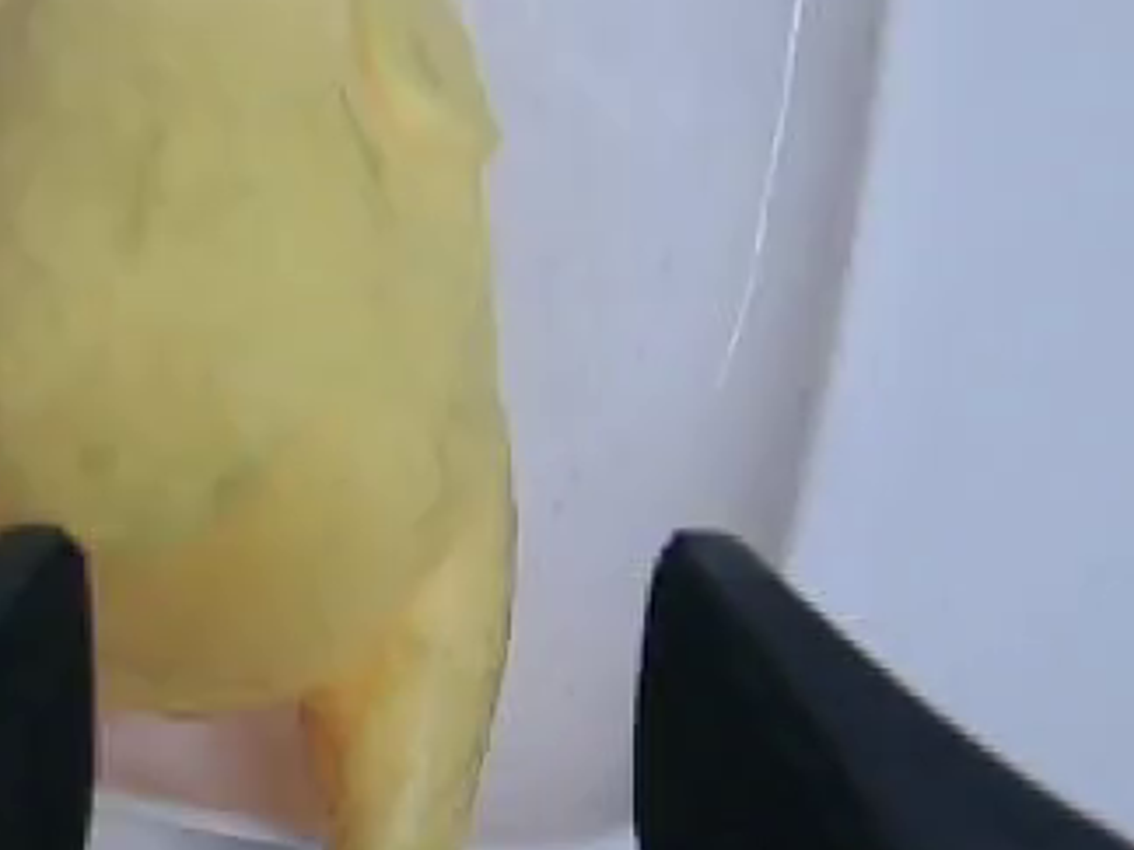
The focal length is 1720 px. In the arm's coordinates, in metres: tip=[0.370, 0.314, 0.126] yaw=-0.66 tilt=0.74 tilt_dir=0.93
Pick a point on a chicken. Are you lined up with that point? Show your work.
Chicken: at (190, 330)
Where the gripper would land if lowered vertically: (355, 823)
Offset right in the image ~ -0.018 m
Offset up in the image ~ 0.046 m
Image right, in the arm's axes = (cos(yaw), sin(yaw)) = (cos(-0.66), sin(-0.66)) = (0.790, -0.613)
Image up, in the arm's axes = (-sin(yaw), cos(yaw)) = (0.613, 0.790)
Move = offset right * image right + offset up * image up = -0.018 * (0.790, -0.613) + 0.046 * (0.613, 0.790) = (0.014, 0.047) m
Target = tip + move = (0.370, 0.314) + (0.014, 0.047) = (0.384, 0.361) m
Distance to move = sqrt(0.014**2 + 0.047**2) = 0.049 m
Lined up (within 0.02 m)? 0.049 >= 0.02, so no
